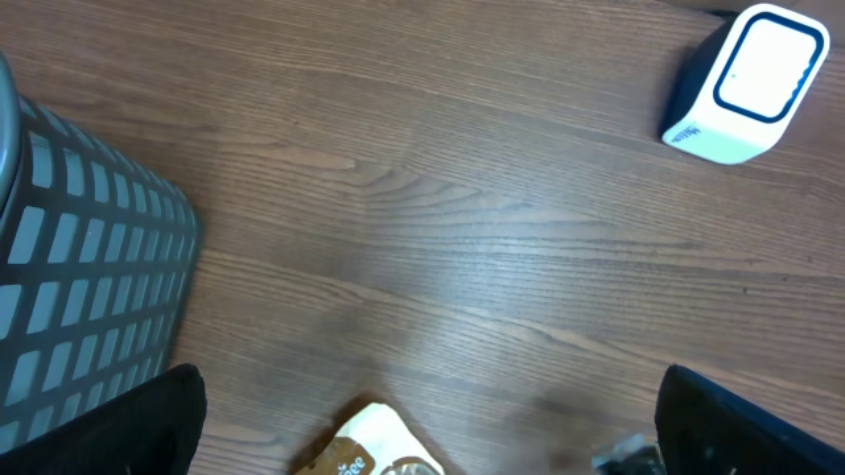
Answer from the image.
| sideways and up-down end effector shift to the packet seen at (374, 447) | left: 1.8 inches and down: 11.0 inches |
| the grey gridded bin seen at (101, 236) left-right relation to gripper | left |
| fingertip plane to the packet seen at (374, 447) | 7.9 inches |
